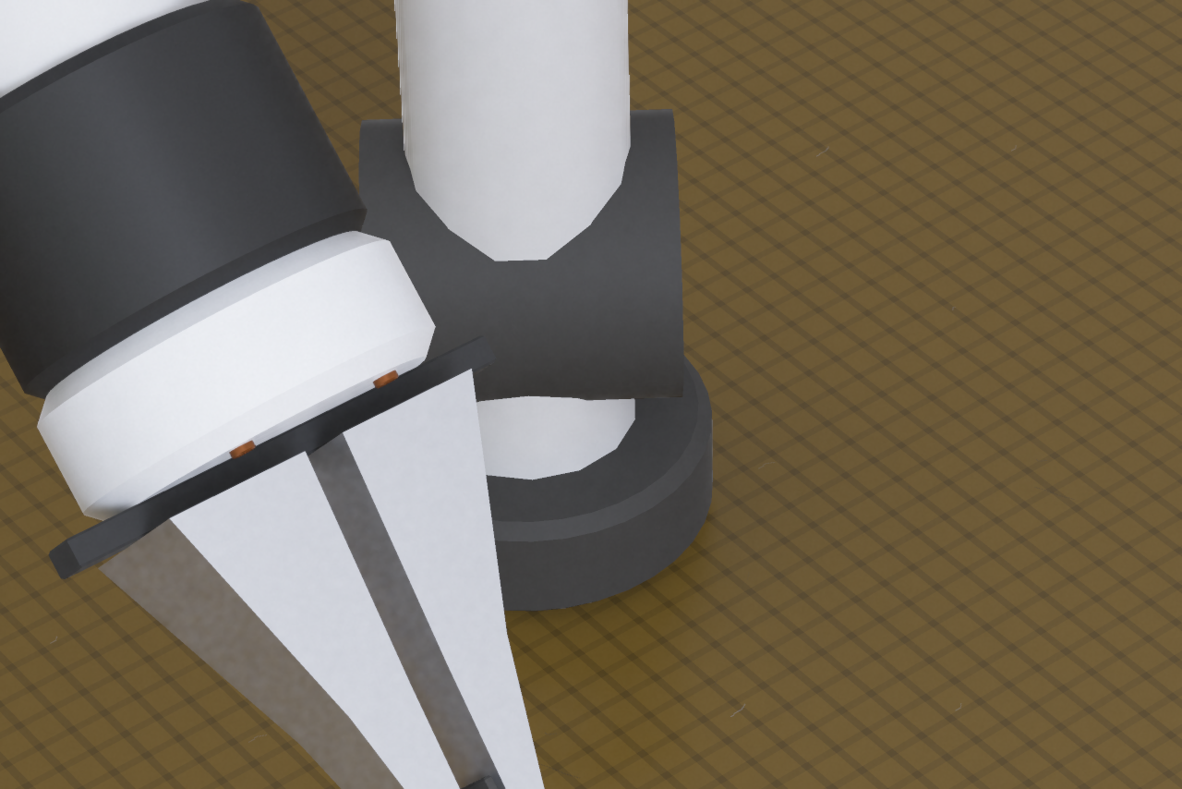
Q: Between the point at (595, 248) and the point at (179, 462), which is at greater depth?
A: the point at (595, 248)
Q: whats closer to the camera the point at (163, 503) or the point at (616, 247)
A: the point at (163, 503)
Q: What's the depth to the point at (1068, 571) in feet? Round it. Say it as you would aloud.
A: four feet
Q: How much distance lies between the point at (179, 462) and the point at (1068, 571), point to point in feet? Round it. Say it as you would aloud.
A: two feet
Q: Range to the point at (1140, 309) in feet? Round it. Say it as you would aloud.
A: five feet
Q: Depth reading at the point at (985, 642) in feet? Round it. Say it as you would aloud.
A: four feet
